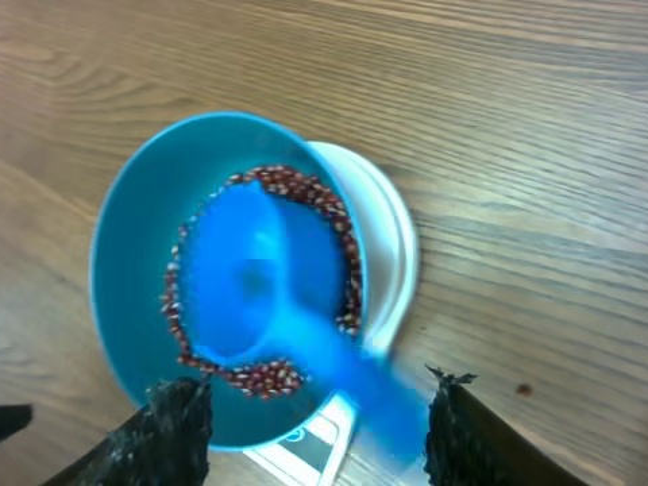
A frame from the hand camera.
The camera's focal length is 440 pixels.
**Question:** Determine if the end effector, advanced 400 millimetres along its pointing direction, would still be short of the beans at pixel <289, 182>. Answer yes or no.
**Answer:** no

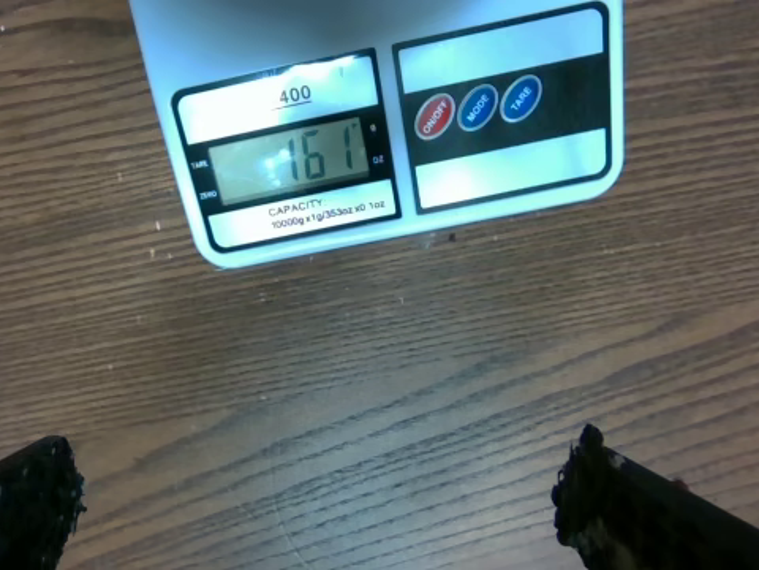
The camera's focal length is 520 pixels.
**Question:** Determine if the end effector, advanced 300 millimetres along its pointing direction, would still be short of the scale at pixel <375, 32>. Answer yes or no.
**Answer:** no

